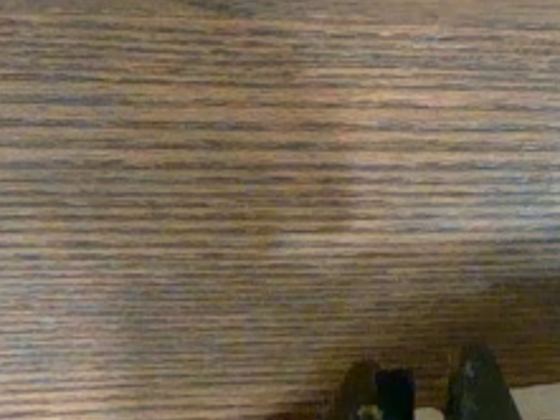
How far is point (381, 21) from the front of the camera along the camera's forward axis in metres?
0.107

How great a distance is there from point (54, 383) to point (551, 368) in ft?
0.235

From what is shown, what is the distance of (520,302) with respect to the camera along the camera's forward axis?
0.398 ft

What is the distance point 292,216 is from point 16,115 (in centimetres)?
3.8

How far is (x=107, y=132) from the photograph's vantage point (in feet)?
0.361

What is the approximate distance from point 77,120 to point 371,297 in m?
0.047

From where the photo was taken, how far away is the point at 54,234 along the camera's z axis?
114 mm

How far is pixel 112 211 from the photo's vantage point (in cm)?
11.4

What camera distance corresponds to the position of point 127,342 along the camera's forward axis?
0.120 metres

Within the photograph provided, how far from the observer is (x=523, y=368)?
125 millimetres

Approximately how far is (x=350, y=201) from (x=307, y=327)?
2.0cm

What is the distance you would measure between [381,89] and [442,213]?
2.0cm

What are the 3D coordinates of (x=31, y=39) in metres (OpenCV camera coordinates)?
(-0.030, -0.021, 0.106)

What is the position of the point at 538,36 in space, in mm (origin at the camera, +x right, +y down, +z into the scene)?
(36, -24, 109)

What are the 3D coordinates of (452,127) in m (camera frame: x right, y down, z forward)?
(0.024, -0.011, 0.112)

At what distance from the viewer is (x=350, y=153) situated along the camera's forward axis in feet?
0.370

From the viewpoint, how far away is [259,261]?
0.117 metres

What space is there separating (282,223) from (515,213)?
0.034 metres
